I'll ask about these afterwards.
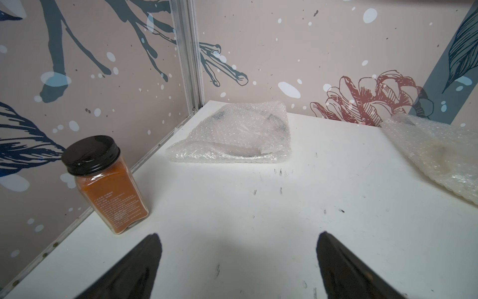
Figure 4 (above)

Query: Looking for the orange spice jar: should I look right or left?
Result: left
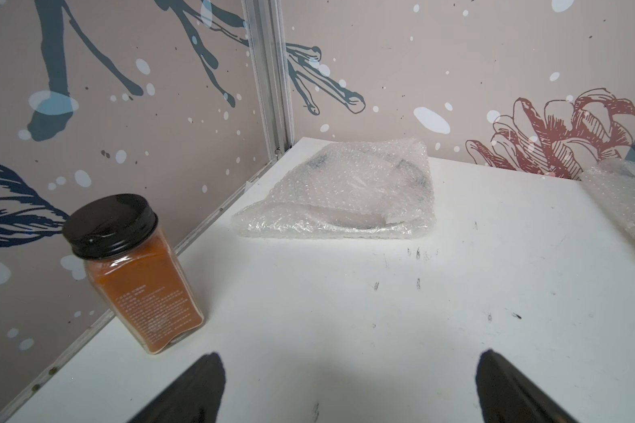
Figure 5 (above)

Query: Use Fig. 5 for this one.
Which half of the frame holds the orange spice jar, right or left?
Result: left
